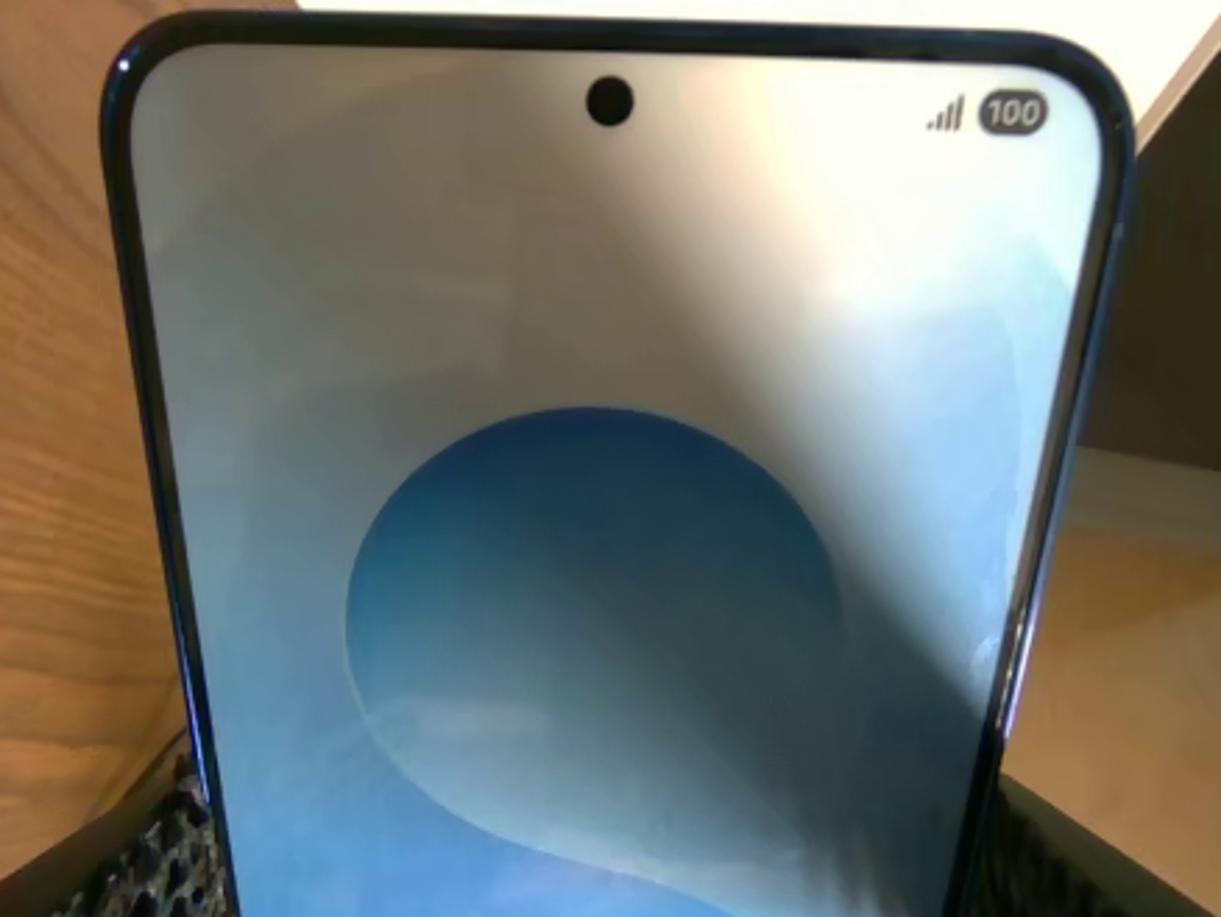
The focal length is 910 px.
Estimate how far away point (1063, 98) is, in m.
0.07
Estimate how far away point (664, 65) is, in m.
0.07
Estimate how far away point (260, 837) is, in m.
0.09
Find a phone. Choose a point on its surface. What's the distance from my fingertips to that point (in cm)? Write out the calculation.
Where the fingertips would meet: at (587, 823), depth ~ 9.5 cm
Phone: at (617, 294), depth ~ 7.1 cm
Forward = object depth - fingertip depth = 7.1 - 9.5 = -2.4 cm
Right of the fingertips ~ 0.3 cm
Down from the fingertips ~ -5.0 cm
Total distance = sqrt(forward**2 + right**2 + down**2) = sqrt((-2.4)**2 + 0.3**2 + (-5.0)**2) = 5.6 cm
